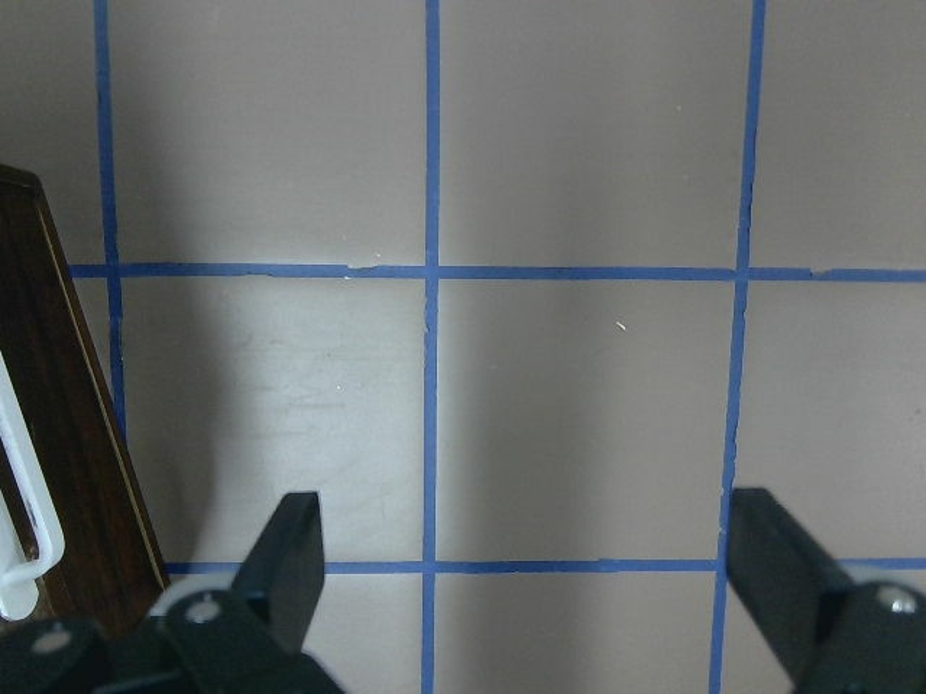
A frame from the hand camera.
Q1. How far ahead, along the approach direction, is the white bar handle from the gripper fingers? Use centimetres. Number only.
A1. 17

Q2. Before grasping the white bar handle, what lateral and vertical alignment move is needed? Use centimetres. Number only. Positive means left and down.
A2. [25, 12]

